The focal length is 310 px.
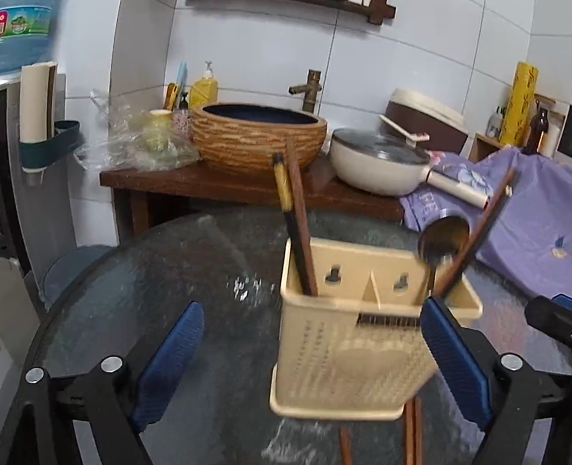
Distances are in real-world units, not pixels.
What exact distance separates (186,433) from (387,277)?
0.754 ft

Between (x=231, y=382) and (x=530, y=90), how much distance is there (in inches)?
52.06

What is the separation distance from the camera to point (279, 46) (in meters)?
0.952

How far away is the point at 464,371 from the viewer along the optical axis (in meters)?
0.075

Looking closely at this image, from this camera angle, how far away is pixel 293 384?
23.2cm

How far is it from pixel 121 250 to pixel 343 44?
3.222ft

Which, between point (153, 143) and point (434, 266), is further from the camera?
point (153, 143)

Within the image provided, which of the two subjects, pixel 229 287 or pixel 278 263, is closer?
pixel 229 287

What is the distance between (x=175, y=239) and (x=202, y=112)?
39.3 centimetres

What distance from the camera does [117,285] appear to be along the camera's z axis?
0.376m

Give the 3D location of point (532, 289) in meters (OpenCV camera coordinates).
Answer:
(0.572, 0.145, 0.546)

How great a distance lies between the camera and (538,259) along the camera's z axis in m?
0.591

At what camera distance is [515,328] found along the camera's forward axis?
37.8cm

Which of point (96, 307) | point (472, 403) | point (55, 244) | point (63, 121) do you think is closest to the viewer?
point (472, 403)

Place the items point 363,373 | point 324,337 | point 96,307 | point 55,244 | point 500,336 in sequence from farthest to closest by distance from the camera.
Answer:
point 55,244 > point 500,336 > point 96,307 > point 363,373 > point 324,337

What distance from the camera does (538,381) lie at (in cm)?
5.6

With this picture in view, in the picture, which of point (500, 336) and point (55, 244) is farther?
point (55, 244)

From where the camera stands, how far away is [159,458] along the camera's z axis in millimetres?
197

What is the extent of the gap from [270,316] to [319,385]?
0.156m

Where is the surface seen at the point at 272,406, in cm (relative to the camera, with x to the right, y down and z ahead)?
(-1.6, 16.7, 26.3)

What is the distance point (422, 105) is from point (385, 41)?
32.4cm

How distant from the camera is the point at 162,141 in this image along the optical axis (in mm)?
735

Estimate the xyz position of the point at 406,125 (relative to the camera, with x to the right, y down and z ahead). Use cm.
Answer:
(37.9, -33.8, 88.2)
